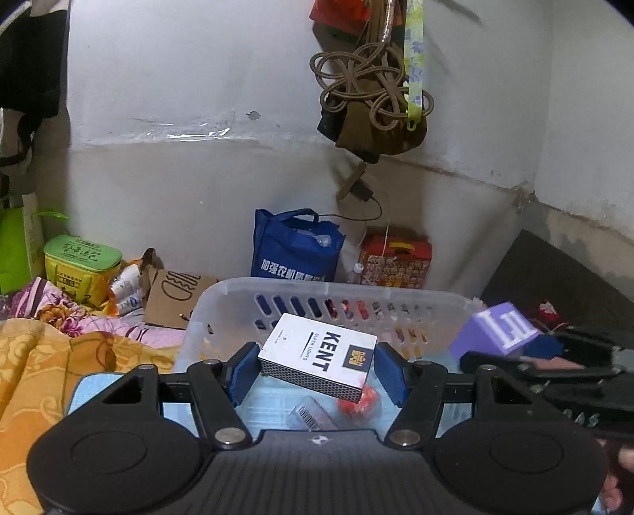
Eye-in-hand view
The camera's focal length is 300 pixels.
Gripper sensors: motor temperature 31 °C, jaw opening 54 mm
Q1. How far apart are the white KENT box seen at (321,357) and the red box seen at (392,262) in real space, point to point (mm)? Just the number.
A1. 905

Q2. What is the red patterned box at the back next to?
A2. It is next to the blue bag by the wall.

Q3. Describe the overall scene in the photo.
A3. A black gripper with blue pads holds a small white packet above a clear plastic basket. Patterned fabrics, bags and boxes are spread around in front of a worn white wall. Coiled cord hangs from the wall, and a purple box is at the right beside another black device.

Q4. Compute the depth of the purple box seen at (495,329) in camera coordinates. In mm, please. Just the number.
A4. 164

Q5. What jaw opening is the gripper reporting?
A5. 54 mm

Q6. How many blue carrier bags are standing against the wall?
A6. One

Q7. Less than 340 mm from the camera: is that where the green tin seen at (81,262) is? Reply YES or NO.
A7. NO

